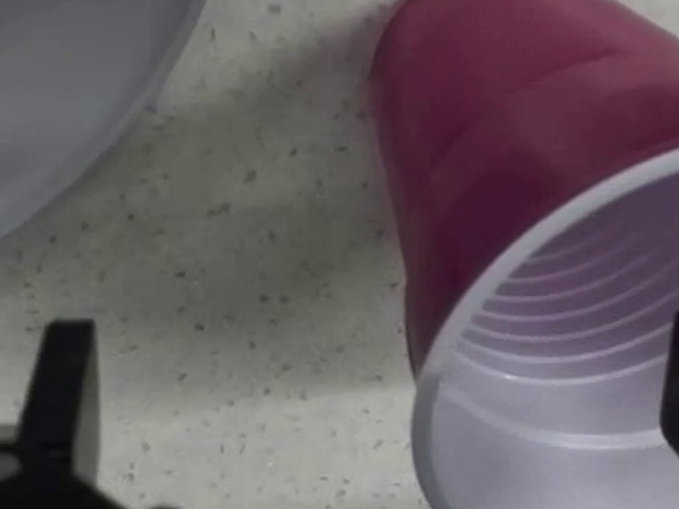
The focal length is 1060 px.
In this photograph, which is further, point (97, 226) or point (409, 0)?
point (97, 226)

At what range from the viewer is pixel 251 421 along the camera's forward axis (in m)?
0.320

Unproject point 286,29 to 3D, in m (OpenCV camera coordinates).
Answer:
(-0.013, -0.053, 0.250)

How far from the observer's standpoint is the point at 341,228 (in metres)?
0.286

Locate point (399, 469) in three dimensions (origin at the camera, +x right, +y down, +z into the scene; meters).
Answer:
(0.018, 0.068, 0.344)

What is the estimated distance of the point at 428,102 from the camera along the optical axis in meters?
0.201

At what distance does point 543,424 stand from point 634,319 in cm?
2.7

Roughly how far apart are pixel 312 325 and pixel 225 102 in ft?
0.249

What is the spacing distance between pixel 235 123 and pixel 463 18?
0.223 ft

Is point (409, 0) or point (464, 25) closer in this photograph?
point (464, 25)

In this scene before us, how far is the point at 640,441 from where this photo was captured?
0.694ft

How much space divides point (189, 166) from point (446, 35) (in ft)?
0.260

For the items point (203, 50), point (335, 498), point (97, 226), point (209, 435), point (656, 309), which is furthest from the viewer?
point (335, 498)

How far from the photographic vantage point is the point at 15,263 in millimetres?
273

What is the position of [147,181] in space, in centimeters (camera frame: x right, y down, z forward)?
(-4.9, -1.9, 26.6)

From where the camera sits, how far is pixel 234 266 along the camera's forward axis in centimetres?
28.6

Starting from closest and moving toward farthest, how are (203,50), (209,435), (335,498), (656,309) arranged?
(656,309) < (203,50) < (209,435) < (335,498)

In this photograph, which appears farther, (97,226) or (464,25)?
(97,226)

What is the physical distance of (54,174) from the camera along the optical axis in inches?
9.77

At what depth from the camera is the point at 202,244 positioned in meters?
0.281

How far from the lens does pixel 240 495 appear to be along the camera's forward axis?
338mm

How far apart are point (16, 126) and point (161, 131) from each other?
36mm

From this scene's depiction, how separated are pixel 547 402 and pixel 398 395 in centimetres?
11.6
